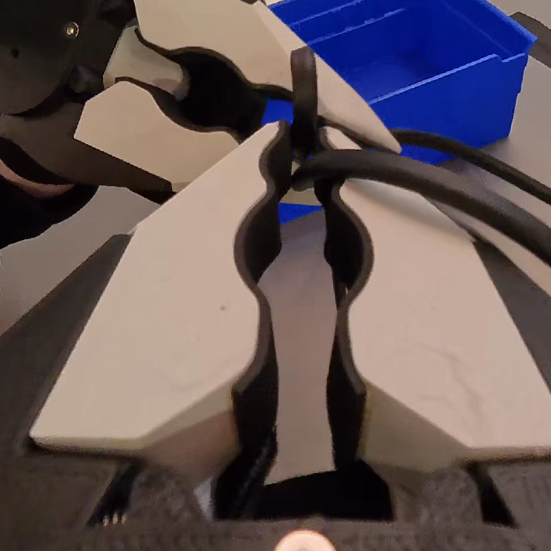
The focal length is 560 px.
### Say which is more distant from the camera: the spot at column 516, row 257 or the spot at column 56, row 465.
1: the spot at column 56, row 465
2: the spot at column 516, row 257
2: the spot at column 516, row 257

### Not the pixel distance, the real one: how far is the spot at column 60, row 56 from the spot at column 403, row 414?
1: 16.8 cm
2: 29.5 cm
1: 16.8 cm

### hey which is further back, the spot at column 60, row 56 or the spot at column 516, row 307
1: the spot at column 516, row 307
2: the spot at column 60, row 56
2: the spot at column 60, row 56

